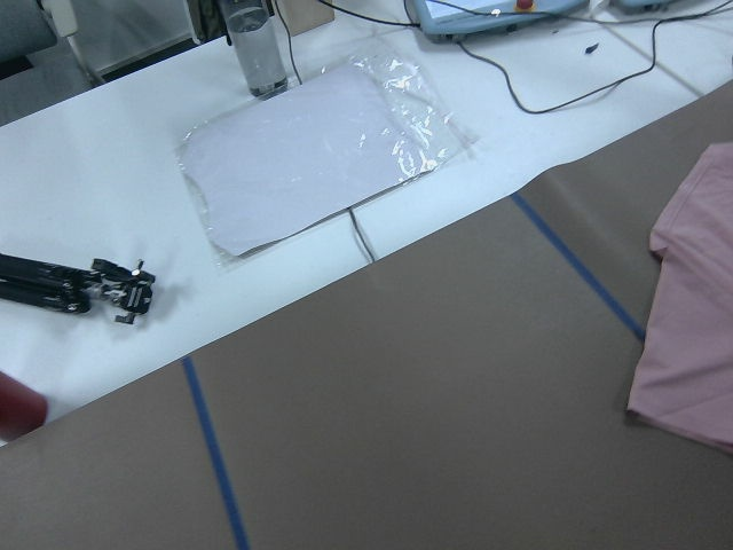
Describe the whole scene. A white tabletop is partly covered by a brown surface marked with blue lines. A pale sheet in clear plastic, a black folded device and some dark cables lie on the white part, while pink fabric rests on the brown part. A red object is partly visible at the left edge.
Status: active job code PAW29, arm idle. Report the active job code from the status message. The active job code is PAW29.
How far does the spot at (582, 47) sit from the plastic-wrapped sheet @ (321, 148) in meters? 0.479 m.
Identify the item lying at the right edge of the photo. It is a piece of pink fabric, only partly in view.
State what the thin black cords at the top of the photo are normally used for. Carrying power or signals
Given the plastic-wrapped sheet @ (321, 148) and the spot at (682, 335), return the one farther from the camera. The plastic-wrapped sheet @ (321, 148).
